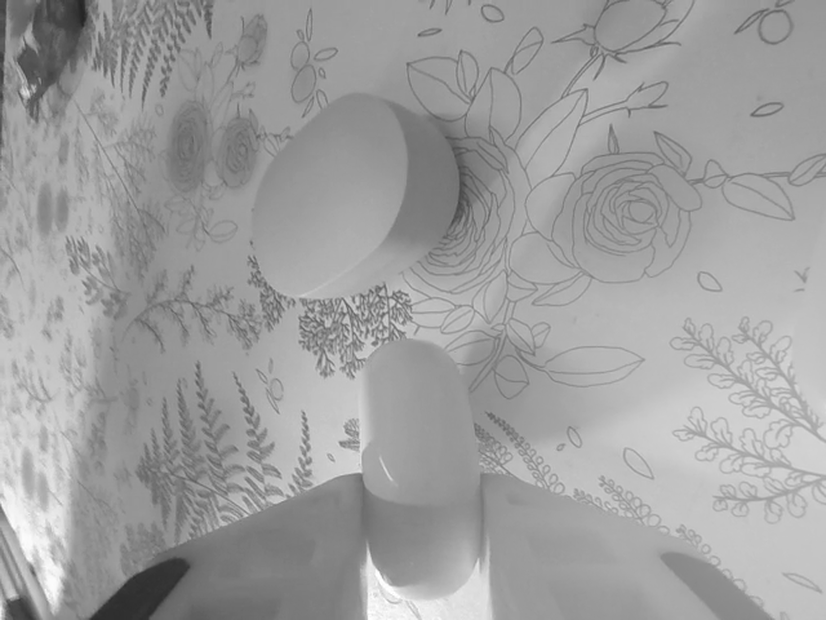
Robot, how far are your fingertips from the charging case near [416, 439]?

18 mm

